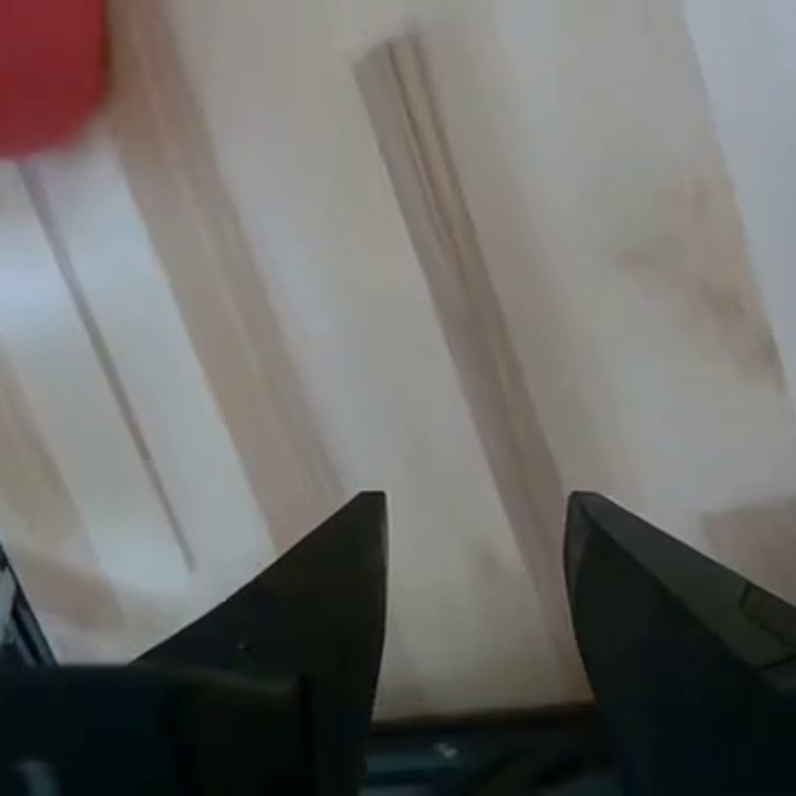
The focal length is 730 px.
How far do I need to slide sideways to line up with the red cup at pixel (51, 91)? A rough figure will do. Write numbers in words.

Left twelve centimetres

Would the hand remain short of the red cup at pixel (51, 91) following a 30 centimetres forward move along its axis?

No

Camera frame question: should the TCP go up or down to point at the red cup at pixel (51, 91)?

Up

